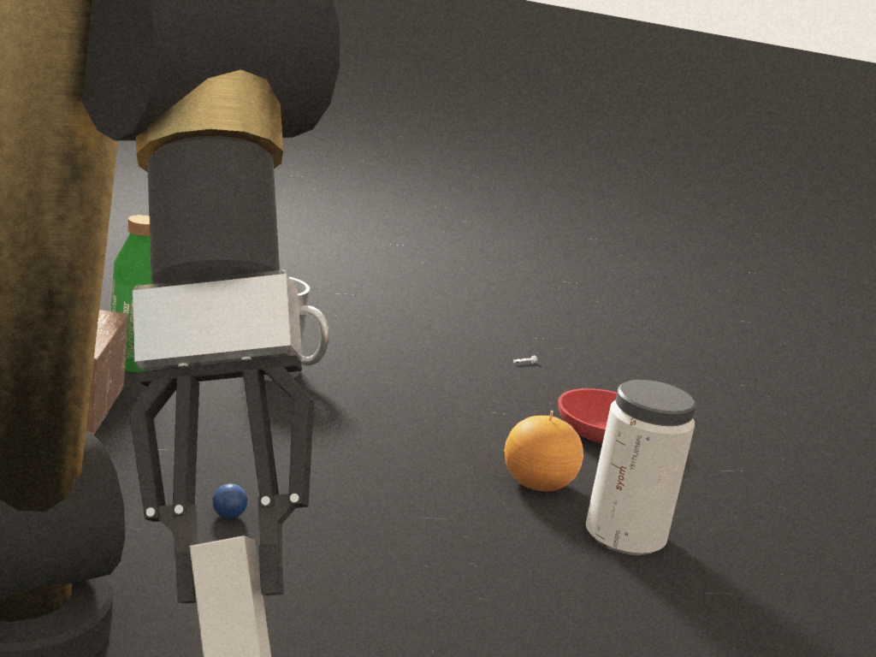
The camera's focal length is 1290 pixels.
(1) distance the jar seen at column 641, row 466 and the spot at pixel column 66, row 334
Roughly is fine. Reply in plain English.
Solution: My estimate is 21 inches.
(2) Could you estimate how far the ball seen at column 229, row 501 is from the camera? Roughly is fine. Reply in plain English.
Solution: I'd estimate 44 inches.
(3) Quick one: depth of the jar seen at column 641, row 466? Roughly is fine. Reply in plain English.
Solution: It's about 45 inches away.
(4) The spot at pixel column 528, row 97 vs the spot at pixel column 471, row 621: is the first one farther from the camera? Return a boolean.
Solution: true
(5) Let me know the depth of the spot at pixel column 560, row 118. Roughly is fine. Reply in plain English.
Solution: Looks like 123 inches.
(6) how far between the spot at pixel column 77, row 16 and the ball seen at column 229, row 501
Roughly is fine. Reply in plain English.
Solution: About 20 inches, straight-line.
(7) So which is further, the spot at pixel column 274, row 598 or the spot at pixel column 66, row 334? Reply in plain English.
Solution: The more distant is the spot at pixel column 274, row 598.
